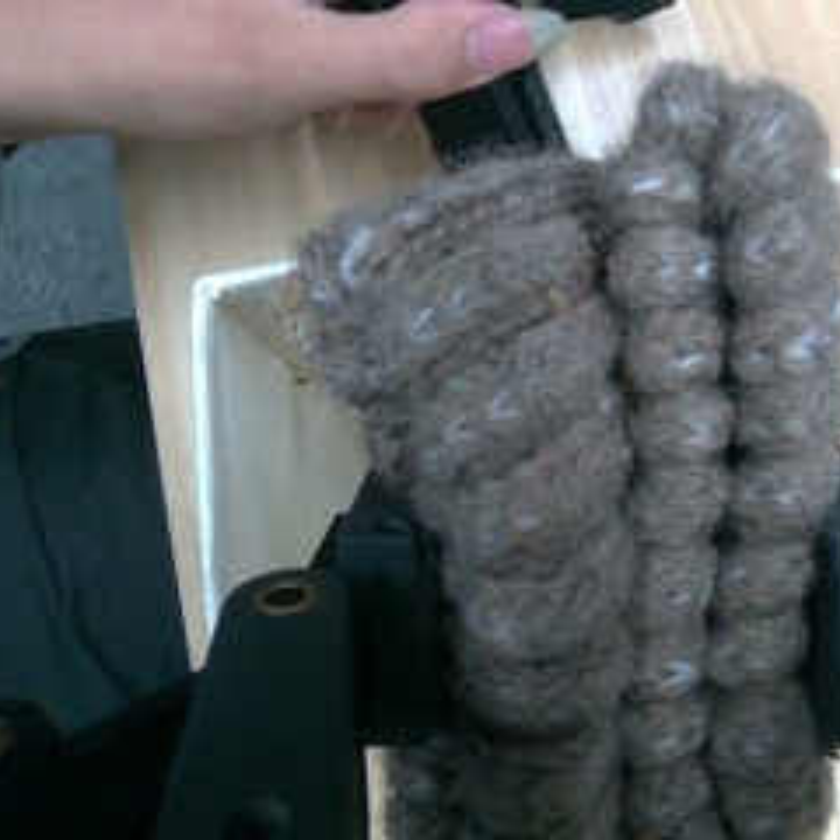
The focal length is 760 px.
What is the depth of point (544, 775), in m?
0.07
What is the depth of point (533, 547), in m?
0.07
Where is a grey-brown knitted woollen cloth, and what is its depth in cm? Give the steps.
Location: (579, 313)
Opposite edges: (372, 451), (838, 451)
Size in the image = 838 - 372 = 466 px
Real size ≈ 4.8 cm
Distance = focal length × real size / size in the image = 760 × 4.8 / 466 = 7.8 cm
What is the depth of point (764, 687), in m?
0.08
